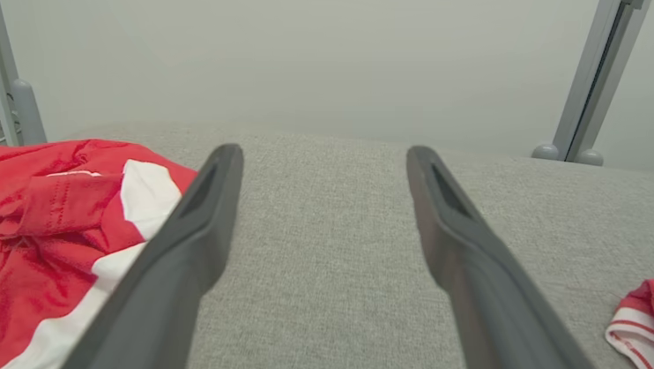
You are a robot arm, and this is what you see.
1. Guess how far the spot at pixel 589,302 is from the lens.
About 25.6cm
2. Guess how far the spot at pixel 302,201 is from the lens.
About 33.2cm
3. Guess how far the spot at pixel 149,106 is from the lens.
About 78.7cm
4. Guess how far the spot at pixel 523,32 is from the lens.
About 60.3cm
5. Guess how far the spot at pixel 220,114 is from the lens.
About 76.1cm
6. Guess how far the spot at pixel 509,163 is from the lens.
About 41.3cm
